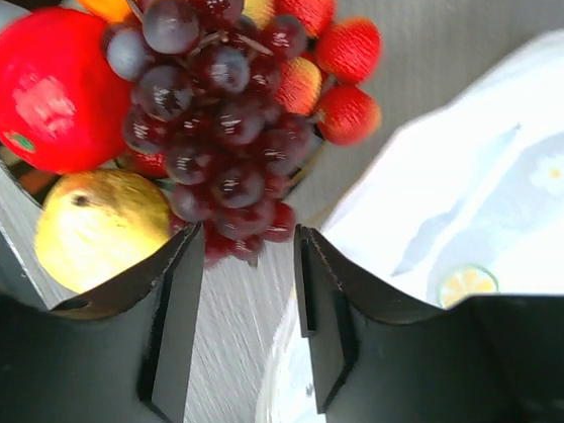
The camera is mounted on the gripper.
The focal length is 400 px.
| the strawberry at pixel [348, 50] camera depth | 22.4 centimeters |
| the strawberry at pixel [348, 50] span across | 3.5 centimeters |
